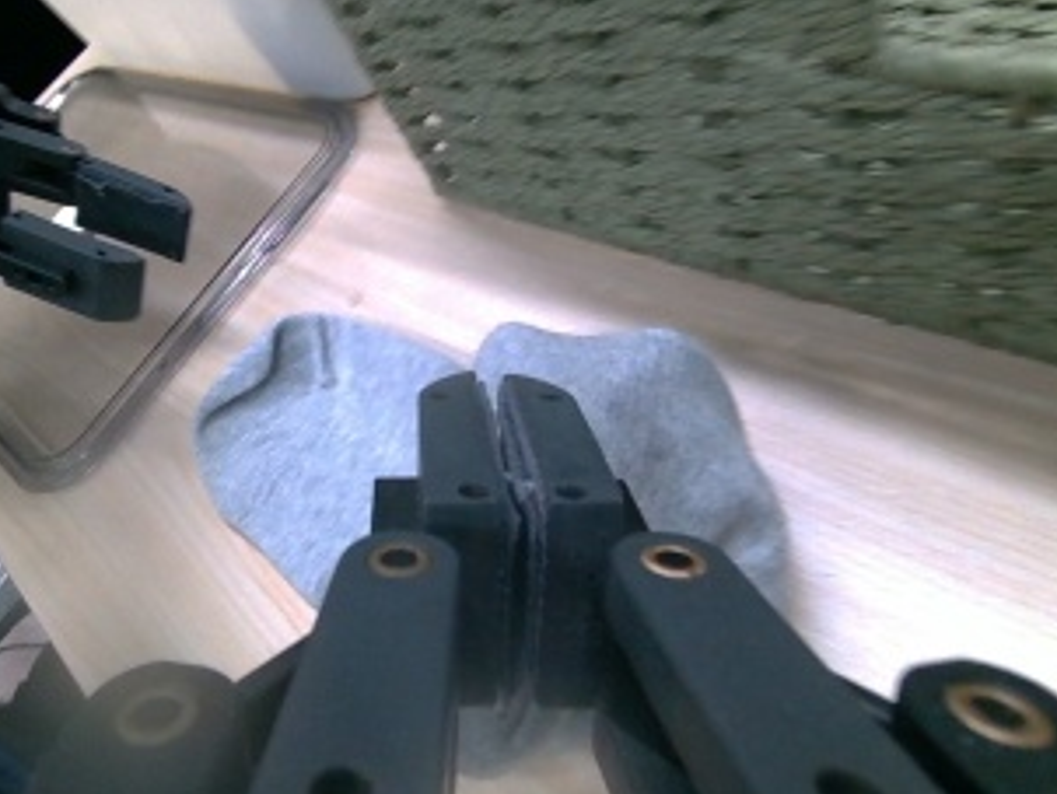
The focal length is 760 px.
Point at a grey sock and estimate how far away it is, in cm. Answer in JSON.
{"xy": [306, 417], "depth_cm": 23.5}
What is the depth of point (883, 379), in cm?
16.9
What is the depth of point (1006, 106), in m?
0.119
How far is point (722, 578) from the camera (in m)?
0.068
